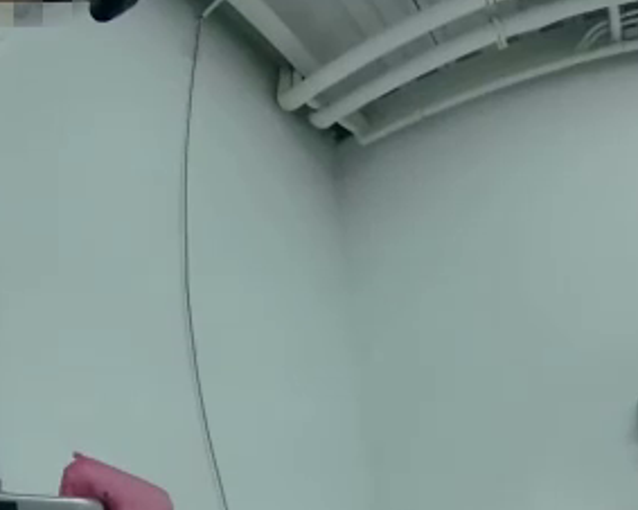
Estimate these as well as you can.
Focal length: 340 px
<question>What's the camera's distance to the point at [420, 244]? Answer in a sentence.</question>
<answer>The estimated depth of the point at [420, 244] from the camera is 4.7 ft.</answer>
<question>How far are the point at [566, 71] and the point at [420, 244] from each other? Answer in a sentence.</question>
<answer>The segment joining the point at [566, 71] and the point at [420, 244] has a length of 3.6 ft.</answer>
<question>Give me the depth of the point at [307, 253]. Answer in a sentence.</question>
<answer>The camera's distance to the point at [307, 253] comes out to 4.6 ft.</answer>
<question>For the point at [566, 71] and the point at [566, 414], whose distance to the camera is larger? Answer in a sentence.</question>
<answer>Comparing the point at [566, 414] and the point at [566, 71], the more distant object is the point at [566, 71].</answer>
